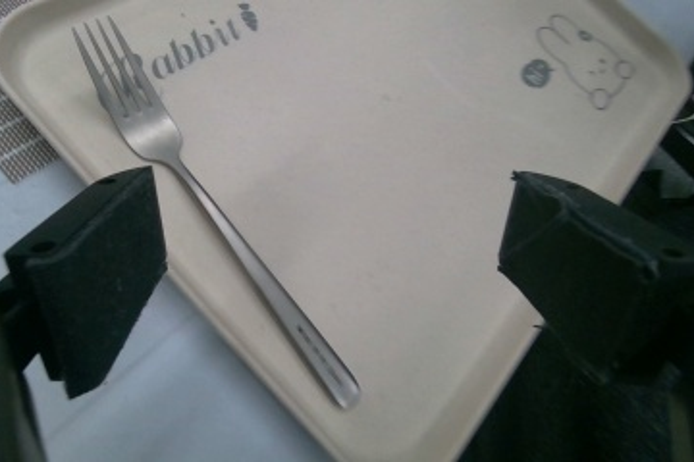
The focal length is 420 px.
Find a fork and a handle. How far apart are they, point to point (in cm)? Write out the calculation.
Fork: pixel (147, 128), depth ≈ 19.1 cm
Handle: pixel (326, 364), depth ≈ 17.3 cm
Difference across the image ≈ 13.1 cm
Depth difference = 19.1 - 17.3 = 1.8 cm
Straight-line distance = √(difference across the image² + depth difference²) = √(13.1² + 1.8²) = 13.2 cm
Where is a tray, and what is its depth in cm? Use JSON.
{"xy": [365, 110], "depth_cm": 22.8}
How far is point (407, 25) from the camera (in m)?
0.26
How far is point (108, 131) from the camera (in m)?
0.19
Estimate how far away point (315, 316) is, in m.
0.18
